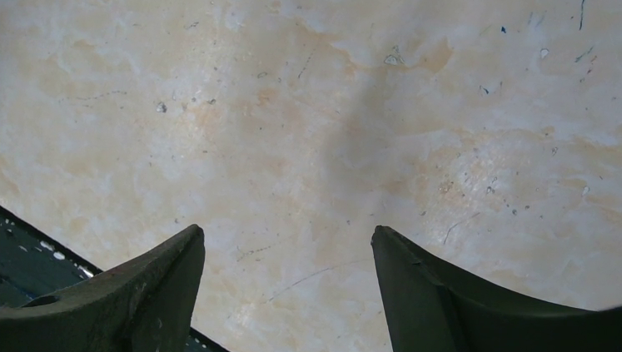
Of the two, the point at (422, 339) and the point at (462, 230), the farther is the point at (462, 230).
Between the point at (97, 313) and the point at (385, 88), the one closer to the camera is the point at (97, 313).
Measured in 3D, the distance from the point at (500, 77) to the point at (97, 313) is 9.0 inches.
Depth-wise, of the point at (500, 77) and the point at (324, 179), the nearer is the point at (500, 77).
